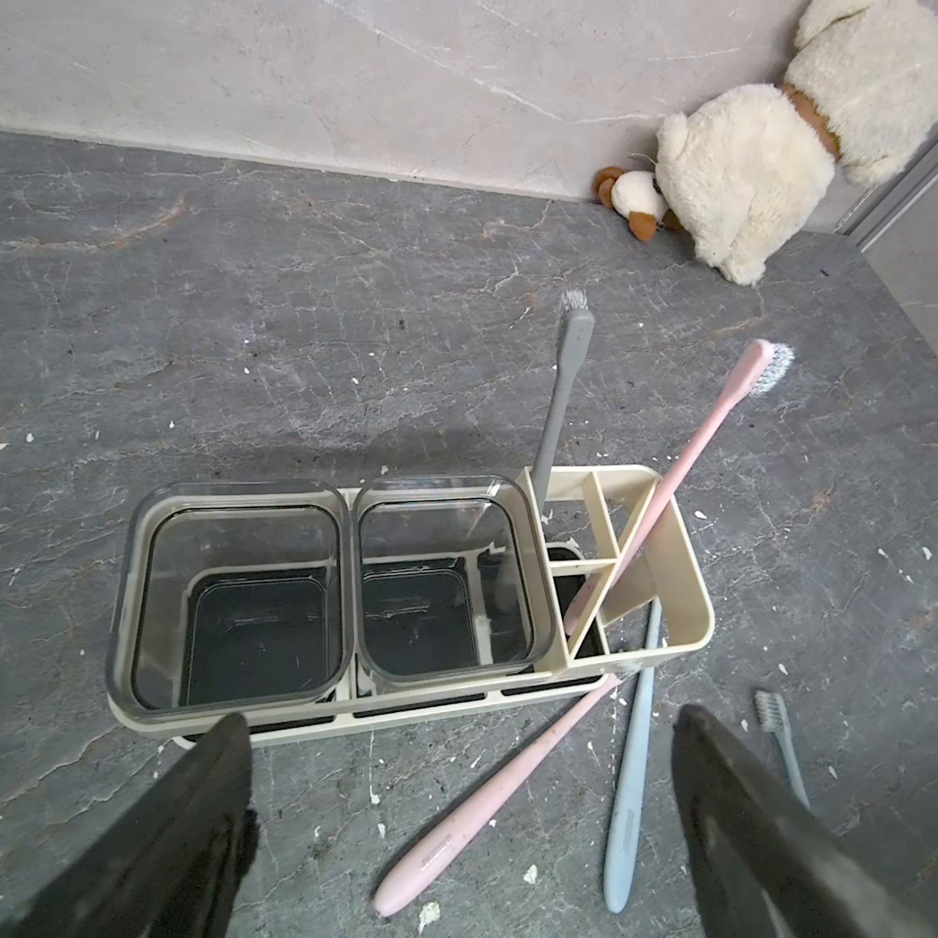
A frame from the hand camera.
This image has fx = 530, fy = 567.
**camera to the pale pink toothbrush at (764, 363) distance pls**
203 mm

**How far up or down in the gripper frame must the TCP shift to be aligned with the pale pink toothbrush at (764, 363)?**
Up 24 mm

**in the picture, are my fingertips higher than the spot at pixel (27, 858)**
Yes

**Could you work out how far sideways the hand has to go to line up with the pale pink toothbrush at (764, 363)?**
Right 116 mm

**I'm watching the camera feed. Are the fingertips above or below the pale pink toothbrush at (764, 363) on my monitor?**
Below

